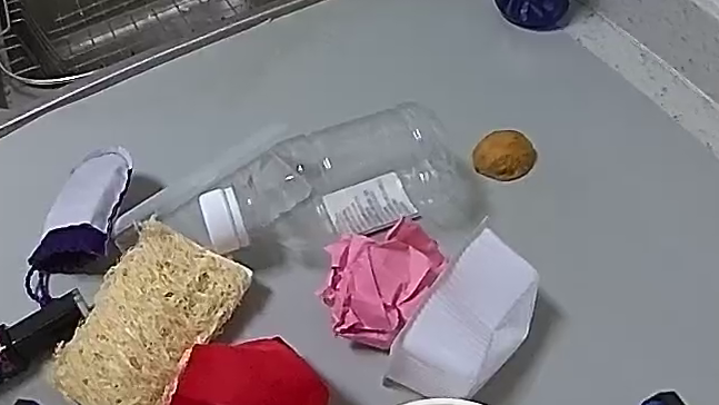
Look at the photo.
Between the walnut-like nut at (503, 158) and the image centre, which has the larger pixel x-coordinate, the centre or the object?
the object
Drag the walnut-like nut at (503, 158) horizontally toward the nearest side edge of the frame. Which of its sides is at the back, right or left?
left
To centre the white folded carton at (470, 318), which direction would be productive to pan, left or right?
right
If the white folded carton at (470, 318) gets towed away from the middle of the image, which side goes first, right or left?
right
